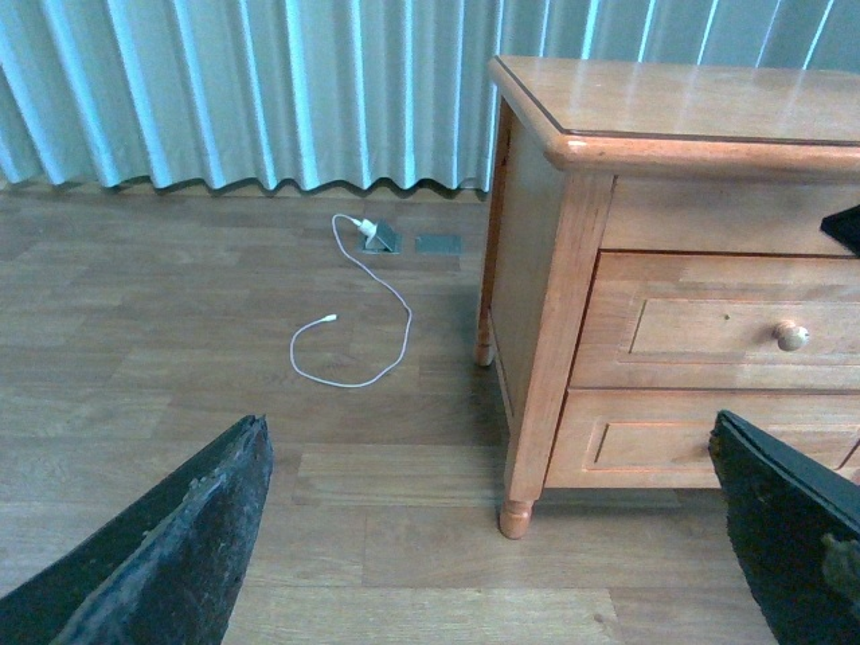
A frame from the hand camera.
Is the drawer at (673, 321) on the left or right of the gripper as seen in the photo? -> right
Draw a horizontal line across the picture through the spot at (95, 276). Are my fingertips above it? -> no
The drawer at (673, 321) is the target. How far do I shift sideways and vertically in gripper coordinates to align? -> right: 21.2 cm, down: 16.5 cm
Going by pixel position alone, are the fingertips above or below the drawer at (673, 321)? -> below
